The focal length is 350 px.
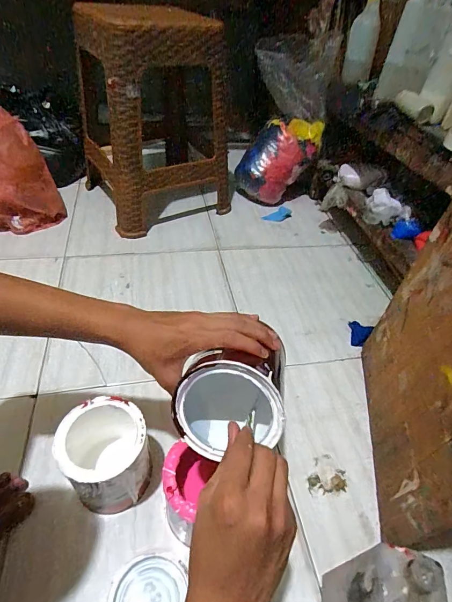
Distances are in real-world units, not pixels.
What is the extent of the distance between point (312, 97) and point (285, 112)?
0.289ft

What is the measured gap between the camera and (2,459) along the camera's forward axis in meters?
0.539

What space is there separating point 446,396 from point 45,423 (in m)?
0.591

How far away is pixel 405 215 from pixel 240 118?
0.611 metres

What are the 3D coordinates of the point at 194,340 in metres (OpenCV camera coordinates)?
(-0.032, 0.040, 0.355)

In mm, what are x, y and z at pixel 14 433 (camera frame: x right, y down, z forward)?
(-340, 213, 564)

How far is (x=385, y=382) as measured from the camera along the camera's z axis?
593 mm

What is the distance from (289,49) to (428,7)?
14.33 inches

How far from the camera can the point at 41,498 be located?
49.3 cm

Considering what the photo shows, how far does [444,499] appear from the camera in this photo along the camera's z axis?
14.97 inches

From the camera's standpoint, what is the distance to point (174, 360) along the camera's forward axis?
376mm

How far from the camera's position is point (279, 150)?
3.583 feet

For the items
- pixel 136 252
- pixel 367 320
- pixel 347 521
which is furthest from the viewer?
pixel 136 252

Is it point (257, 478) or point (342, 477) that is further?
point (342, 477)

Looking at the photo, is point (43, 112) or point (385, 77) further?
point (43, 112)

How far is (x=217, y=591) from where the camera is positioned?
0.777 ft

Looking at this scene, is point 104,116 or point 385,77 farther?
point 104,116

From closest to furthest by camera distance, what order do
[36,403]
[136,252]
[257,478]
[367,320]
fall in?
[257,478], [36,403], [367,320], [136,252]

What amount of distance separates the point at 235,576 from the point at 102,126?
3.848 feet

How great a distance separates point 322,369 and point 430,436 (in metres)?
0.286

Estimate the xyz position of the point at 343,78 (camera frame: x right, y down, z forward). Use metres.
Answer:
(0.340, -0.642, 1.011)

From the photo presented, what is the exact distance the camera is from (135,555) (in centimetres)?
46.4

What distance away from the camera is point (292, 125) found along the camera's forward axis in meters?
1.071
